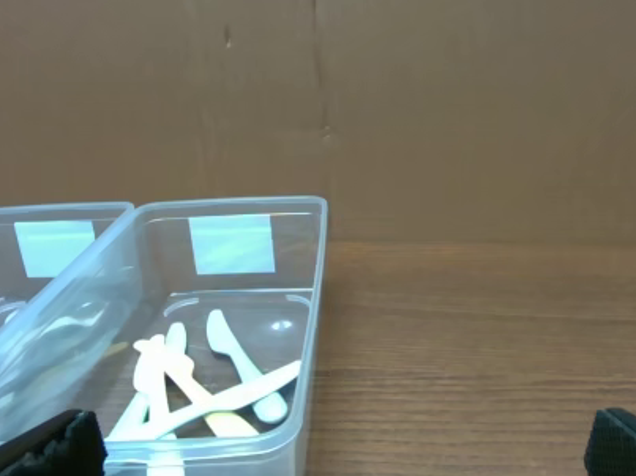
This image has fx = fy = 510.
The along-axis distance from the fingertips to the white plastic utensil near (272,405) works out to 8.3in.
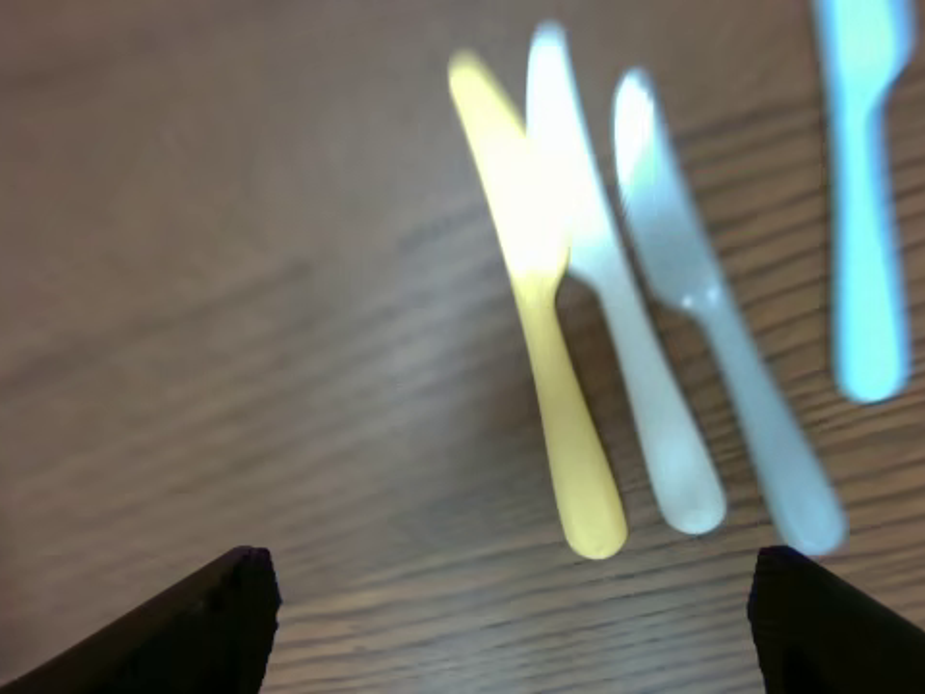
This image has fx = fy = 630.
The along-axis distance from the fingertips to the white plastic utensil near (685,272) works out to 5.1in.
